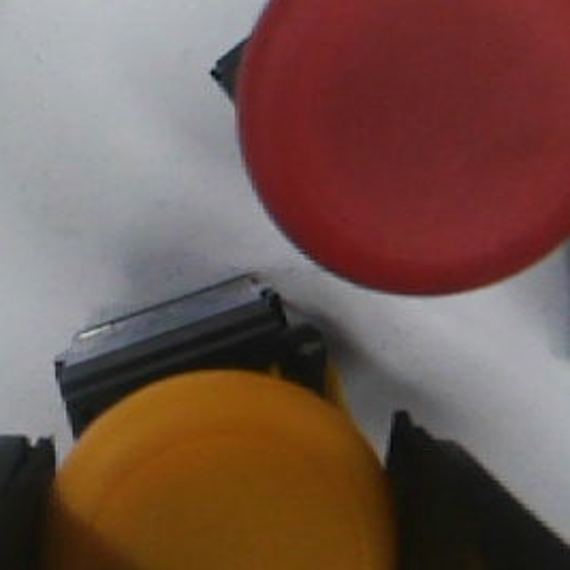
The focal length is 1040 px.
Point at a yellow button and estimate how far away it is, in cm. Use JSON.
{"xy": [220, 517], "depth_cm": 10.8}
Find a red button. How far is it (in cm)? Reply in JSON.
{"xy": [434, 75], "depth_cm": 10.1}
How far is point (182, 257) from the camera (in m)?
0.181
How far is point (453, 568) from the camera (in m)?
0.101
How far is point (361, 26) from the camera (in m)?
0.100
